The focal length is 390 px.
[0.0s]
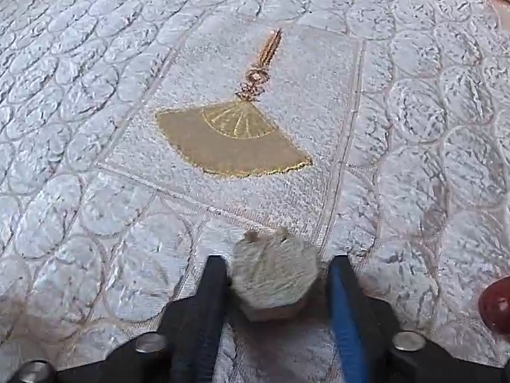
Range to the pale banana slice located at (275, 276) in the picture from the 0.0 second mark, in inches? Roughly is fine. 4
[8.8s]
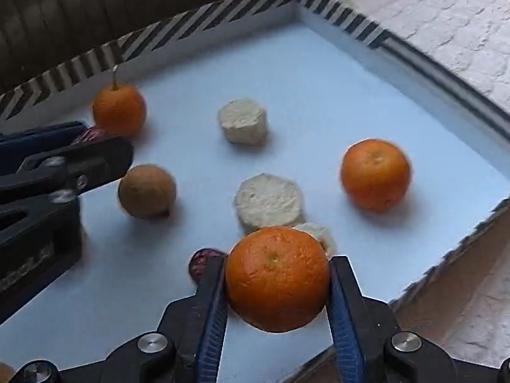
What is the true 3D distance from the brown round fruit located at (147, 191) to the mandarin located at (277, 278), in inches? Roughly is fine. 4
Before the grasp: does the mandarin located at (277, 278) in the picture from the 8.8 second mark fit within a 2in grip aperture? Yep.
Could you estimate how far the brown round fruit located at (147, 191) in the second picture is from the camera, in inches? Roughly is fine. 7
